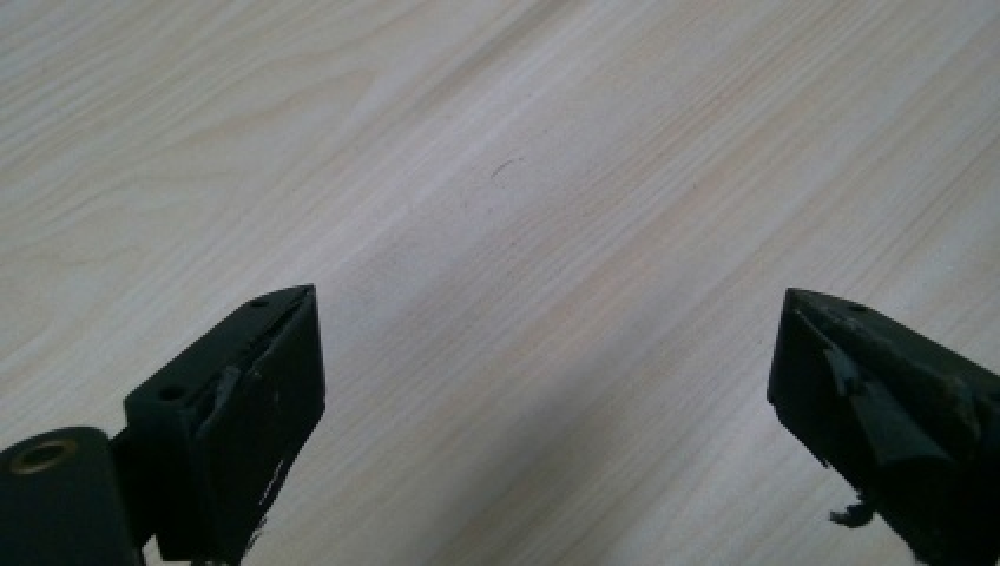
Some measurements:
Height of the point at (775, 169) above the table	0 mm
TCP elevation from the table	39 mm
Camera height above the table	150 mm
